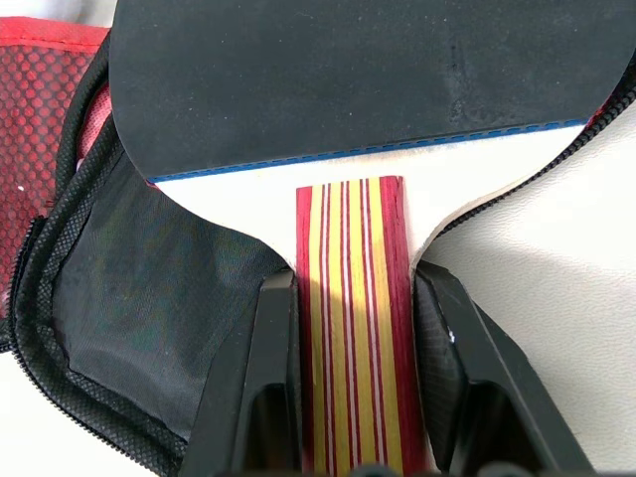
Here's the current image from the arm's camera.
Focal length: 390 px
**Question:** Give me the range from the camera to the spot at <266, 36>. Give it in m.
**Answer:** around 0.110 m

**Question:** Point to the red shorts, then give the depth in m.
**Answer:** The camera can't see the red shorts from here.

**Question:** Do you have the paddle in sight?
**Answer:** yep

